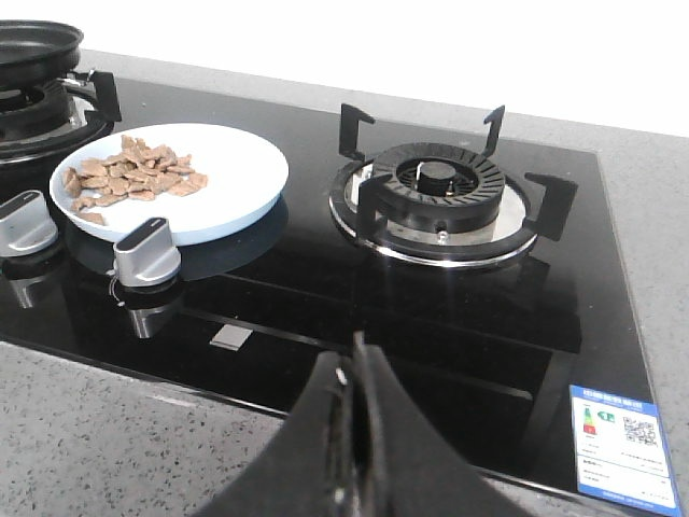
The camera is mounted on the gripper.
If you measured from the camera, how much farther would the plate at [237, 171] be than the surface at [589, 502]?
A. 15.2 inches B. 9.1 inches
Answer:
B
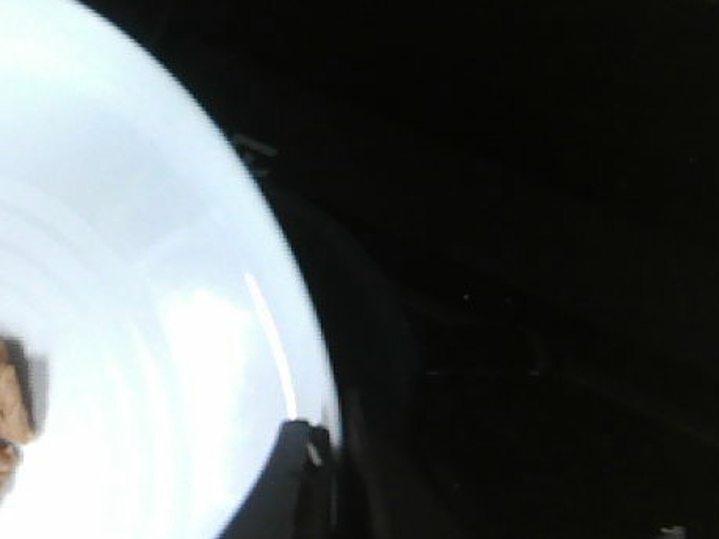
If you measured from the camera, how much farther would the surface at [65, 60] be than the surface at [332, 456]?
A. 0.9 inches B. 0.2 inches C. 0.5 inches D. 0.1 inches
Answer:
A
